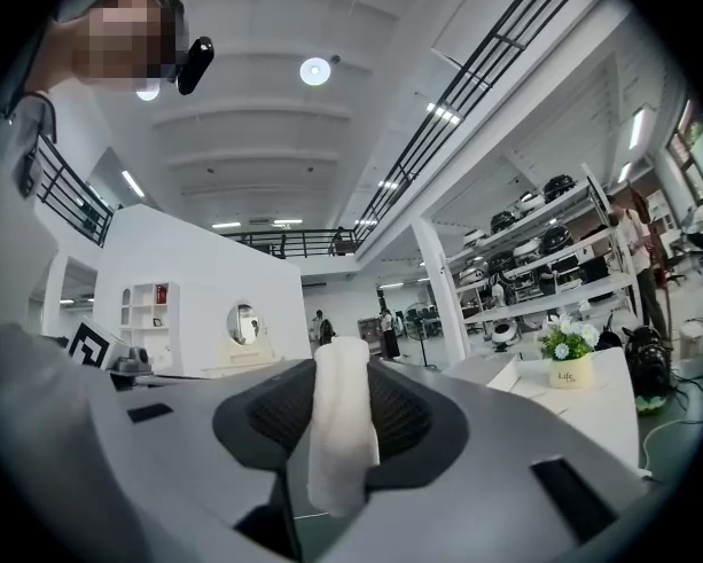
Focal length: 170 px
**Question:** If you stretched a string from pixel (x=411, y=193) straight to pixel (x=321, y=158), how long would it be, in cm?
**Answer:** 428.9 centimeters.

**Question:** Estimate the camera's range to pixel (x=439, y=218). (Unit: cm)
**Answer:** 316.9 centimeters.

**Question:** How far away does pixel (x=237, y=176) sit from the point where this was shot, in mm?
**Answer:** 4767 millimeters.

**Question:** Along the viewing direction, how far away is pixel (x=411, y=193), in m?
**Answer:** 2.439 meters.

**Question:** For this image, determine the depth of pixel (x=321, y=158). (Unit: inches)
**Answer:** 199.4 inches.

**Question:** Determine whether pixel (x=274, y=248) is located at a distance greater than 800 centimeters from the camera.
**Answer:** Nope.

